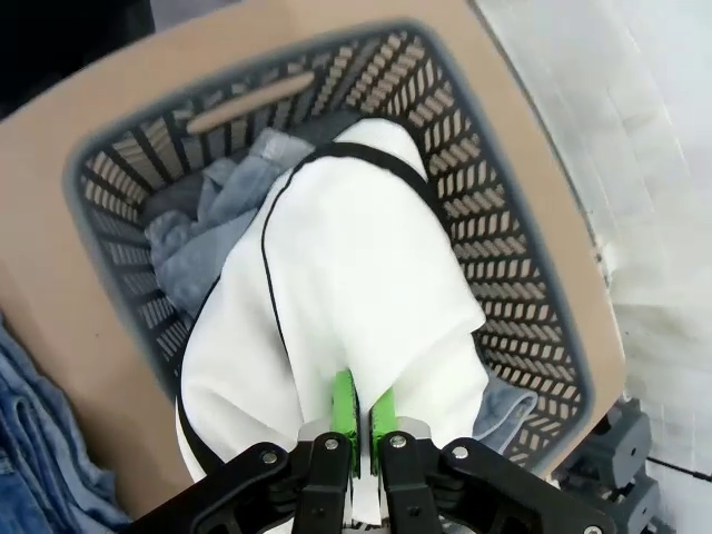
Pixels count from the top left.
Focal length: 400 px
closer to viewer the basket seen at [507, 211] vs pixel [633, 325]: The basket seen at [507, 211]
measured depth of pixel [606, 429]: 123.4 centimetres
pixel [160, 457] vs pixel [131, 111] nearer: Pixel [131, 111]
